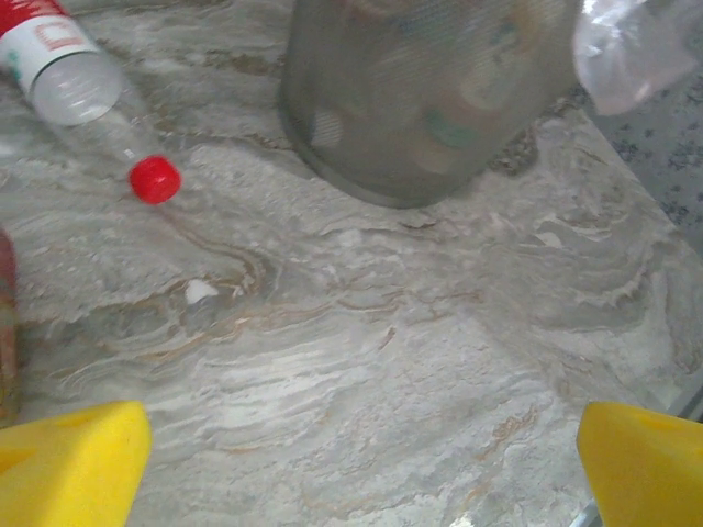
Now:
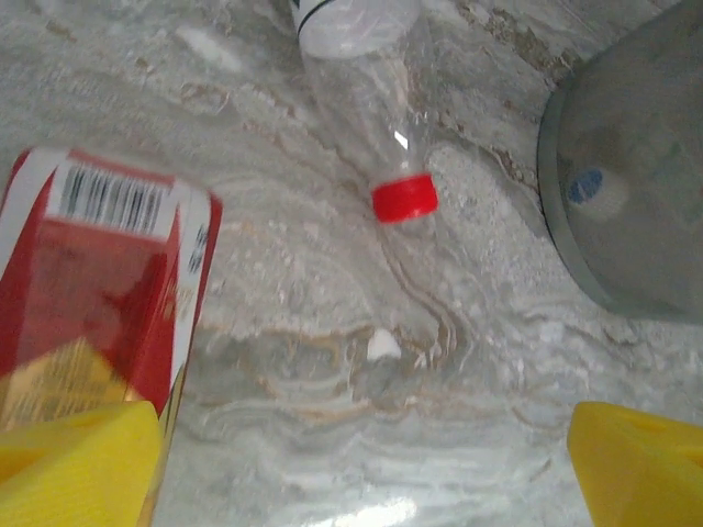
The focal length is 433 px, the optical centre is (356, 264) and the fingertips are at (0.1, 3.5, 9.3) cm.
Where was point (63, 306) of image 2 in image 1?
out of view
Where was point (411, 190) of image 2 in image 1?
[148, 168]
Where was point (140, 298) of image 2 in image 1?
out of view
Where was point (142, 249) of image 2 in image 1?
out of view
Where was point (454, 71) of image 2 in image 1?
[189, 99]
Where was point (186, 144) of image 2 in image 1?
out of view
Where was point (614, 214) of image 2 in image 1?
[340, 135]
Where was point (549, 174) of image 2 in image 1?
[292, 133]
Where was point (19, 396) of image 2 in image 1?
out of view
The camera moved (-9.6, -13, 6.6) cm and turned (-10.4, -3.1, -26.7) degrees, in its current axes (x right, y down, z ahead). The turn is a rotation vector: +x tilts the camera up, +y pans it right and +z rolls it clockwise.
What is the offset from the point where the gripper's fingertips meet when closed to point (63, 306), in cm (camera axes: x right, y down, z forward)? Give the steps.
In image 1: out of view, so can't triangulate
Estimated depth: about 12.7 cm
Right of the camera = (x - centre x) * depth / focal length = (63 - 356) * 12.7 / 433 = -8.6 cm
Down from the camera = (y - centre y) * depth / focal length = (306 - 264) * 12.7 / 433 = 1.2 cm
Offset = (right, down, depth) - fingertips = (-8.6, 1.2, 12.7) - (0.1, 3.5, 9.3) = (-8.7, -2.3, 3.4) cm
If I closed now, would that point be between the fingertips? no
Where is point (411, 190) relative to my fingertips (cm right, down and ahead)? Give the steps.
In image 1: (148, 168)
Lens distortion: small
With the camera's turn undone = (148, 168) rotated by (10.4, 3.1, 26.7) degrees = (247, 2)
Disparity in y = 2 - 190 = -188 px
Pixels from centre = 2 - 264 = -262 px
Depth = (focal length * move down - pixels from centre * move ahead) / disparity = (433 * (-13) - (-262) * 6.6) / (-188) = (-5629 - (-1729.2)) / (-188) = -3899.8 / (-188) = 20.7 cm
Right of the camera = (x - centre x) * depth / focal length = (411 - 356) * 20.7 / 433 = 2.6 cm
Down from the camera = (y - centre y) * depth / focal length = (190 - 264) * 20.7 / 433 = -3.5 cm
Offset = (right, down, depth) - fingertips = (2.6, -3.5, 20.7) - (0.1, 3.5, 9.3) = (2.5, -7.0, 11.4) cm
If I closed now, would that point be between the fingertips? no
